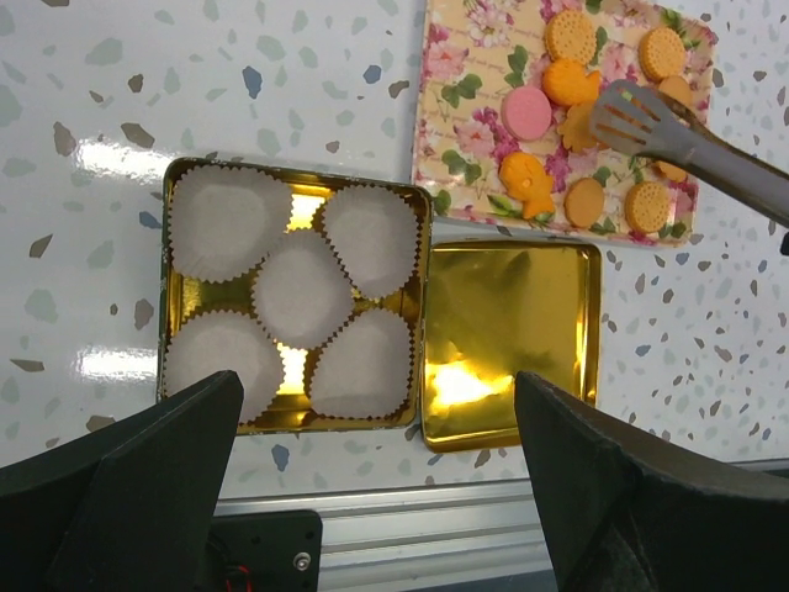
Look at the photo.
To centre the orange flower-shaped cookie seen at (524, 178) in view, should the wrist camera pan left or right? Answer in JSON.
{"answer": "right"}
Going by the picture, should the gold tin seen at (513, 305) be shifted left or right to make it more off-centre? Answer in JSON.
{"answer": "right"}
